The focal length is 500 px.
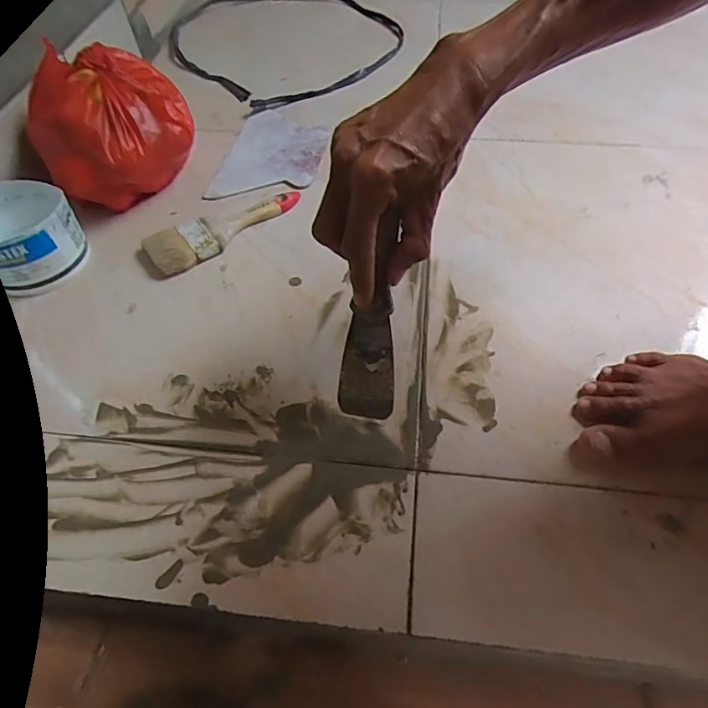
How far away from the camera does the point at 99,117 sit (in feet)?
1.764

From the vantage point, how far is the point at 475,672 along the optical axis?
363mm

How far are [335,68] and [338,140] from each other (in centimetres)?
86.3

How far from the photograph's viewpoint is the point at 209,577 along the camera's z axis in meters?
0.364

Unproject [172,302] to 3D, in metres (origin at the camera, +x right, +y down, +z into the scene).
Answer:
(-0.189, -0.054, 0.525)

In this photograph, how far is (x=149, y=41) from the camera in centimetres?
85.8

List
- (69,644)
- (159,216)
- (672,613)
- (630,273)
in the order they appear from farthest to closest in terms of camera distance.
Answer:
(159,216)
(630,273)
(69,644)
(672,613)

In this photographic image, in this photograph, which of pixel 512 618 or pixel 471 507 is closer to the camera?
pixel 512 618

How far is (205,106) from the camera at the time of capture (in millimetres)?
764

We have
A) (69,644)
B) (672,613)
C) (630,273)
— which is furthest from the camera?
(630,273)

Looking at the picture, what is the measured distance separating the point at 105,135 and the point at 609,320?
0.560 metres

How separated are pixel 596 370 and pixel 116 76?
1.943 feet

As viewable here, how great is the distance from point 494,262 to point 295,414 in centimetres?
28.1

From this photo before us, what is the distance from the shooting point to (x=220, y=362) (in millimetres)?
478

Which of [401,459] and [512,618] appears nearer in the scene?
[512,618]

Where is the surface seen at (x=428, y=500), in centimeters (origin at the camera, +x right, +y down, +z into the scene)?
(5.8, 11.5, 39.5)

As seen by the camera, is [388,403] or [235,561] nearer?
[235,561]

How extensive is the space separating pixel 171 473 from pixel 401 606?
0.209 meters

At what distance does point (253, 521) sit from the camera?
1.269ft

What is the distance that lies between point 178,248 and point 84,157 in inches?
5.35

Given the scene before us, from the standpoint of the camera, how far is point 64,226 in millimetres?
522

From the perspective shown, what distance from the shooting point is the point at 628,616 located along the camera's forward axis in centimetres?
34.1

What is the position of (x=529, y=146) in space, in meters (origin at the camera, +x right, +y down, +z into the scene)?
(0.240, -0.284, 0.690)
